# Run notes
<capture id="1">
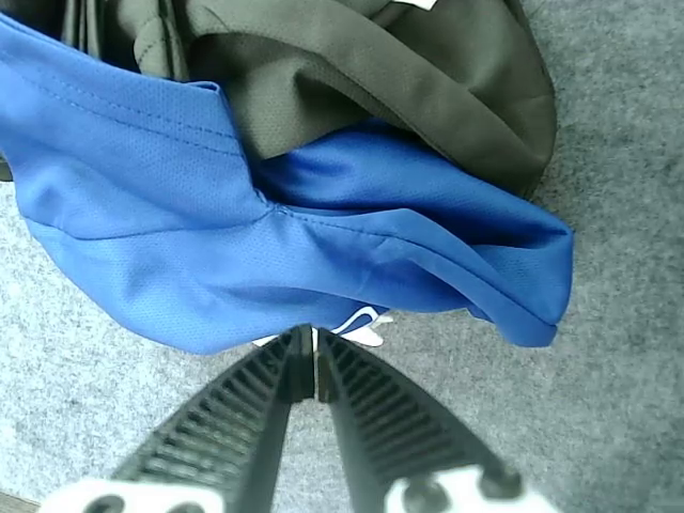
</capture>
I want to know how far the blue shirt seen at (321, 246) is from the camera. 0.163 m or so.
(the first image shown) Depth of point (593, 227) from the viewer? Depth: 0.240 m.
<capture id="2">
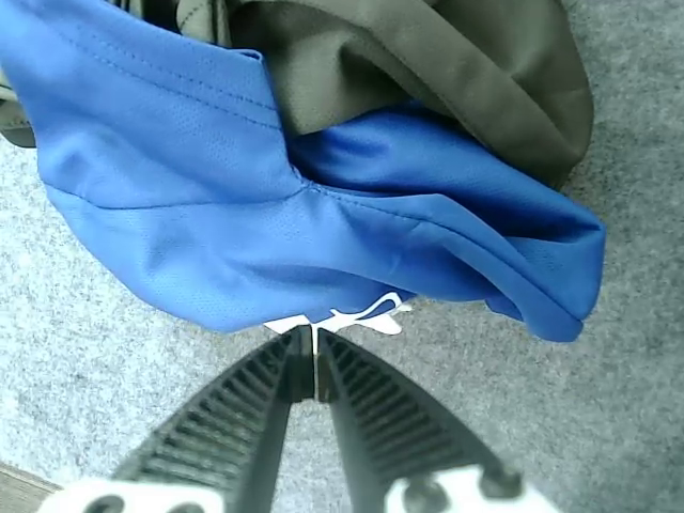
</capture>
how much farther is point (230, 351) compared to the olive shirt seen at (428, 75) Point (230, 351) is farther by 0.125 m.
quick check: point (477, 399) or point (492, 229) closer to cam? It's point (492, 229).
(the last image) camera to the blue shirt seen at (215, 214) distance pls The blue shirt seen at (215, 214) sits about 0.176 m away.
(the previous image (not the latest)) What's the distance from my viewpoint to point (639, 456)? The depth is 0.249 m.
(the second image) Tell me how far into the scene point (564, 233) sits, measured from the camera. I'd say 0.184 m.
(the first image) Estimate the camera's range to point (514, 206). I'd estimate 0.182 m.
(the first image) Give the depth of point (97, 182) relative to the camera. Close to 0.185 m.
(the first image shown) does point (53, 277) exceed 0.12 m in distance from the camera Yes.
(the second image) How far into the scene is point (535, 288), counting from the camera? Point (535, 288) sits about 0.167 m away.
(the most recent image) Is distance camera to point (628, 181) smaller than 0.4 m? Yes.
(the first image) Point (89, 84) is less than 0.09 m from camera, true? No.
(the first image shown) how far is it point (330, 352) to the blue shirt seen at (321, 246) roughly 0.049 m
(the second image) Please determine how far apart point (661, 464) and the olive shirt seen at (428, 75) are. 0.233 m or so.
